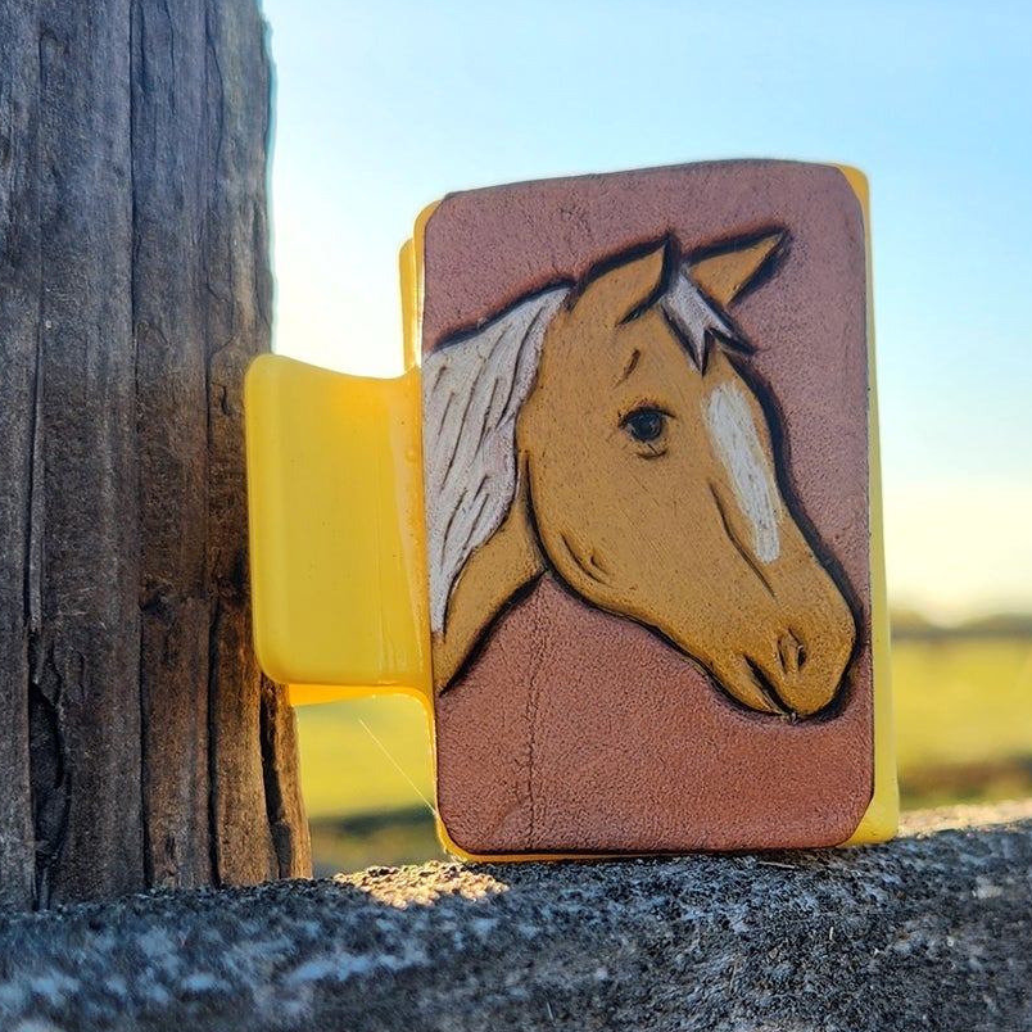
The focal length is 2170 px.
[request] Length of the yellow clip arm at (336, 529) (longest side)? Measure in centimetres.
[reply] 2.1 centimetres
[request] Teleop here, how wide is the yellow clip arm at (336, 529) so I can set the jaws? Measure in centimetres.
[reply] 1.1 centimetres
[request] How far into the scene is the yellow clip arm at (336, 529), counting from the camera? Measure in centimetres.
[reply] 13.9 centimetres
